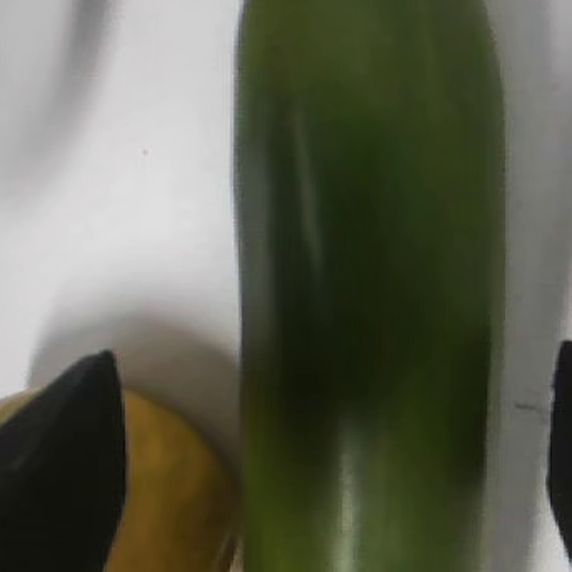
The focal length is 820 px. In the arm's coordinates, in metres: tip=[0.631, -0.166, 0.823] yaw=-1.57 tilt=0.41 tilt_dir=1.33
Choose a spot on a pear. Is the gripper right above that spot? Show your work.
Pear: pixel (164, 536)
Spot straight below the gripper: (334, 408)
Gap right in the image ≈ -0.032 m
Gap up in the image ≈ -0.033 m
Image right, in the arm's axes = (cos(yaw), sin(yaw)) = (cos(-1.57), sin(-1.57)) = (0.001, -1.000)
Image up, in the arm's axes = (-sin(yaw), cos(yaw)) = (1.000, 0.001)
Move = gap right · image right + gap up · image up = -0.032 · (0.001, -1.000) + (-0.033) · (1.000, 0.001) = (-0.033, 0.032) m
New position = tip + move = (0.631, -0.166) + (-0.033, 0.032) = (0.598, -0.134) m
Distance to move = √((-0.033)² + 0.032²) = 0.046 m
Lined up (within 0.02 m)? 0.046 ≥ 0.02, so no
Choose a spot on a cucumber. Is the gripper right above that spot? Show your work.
Cucumber: pixel (372, 250)
Spot straight below the gripper: (334, 408)
Gap right in the image ≈ 0.007 m
Gap up in the image ≈ 0.027 m
Image right, in the arm's axes = (cos(yaw), sin(yaw)) = (cos(-1.57), sin(-1.57)) = (0.001, -1.000)
Image up, in the arm's axes = (-sin(yaw), cos(yaw)) = (1.000, 0.001)
Move = gap right · image right + gap up · image up = 0.007 · (0.001, -1.000) + 0.027 · (1.000, 0.001) = (0.027, -0.007) m
New position = tip + move = (0.631, -0.166) + (0.027, -0.007) = (0.658, -0.173) m
Distance to move = √(0.027² + (-0.007)²) = 0.028 m
Lined up (within 0.02 m)? 0.028 ≥ 0.02, so no
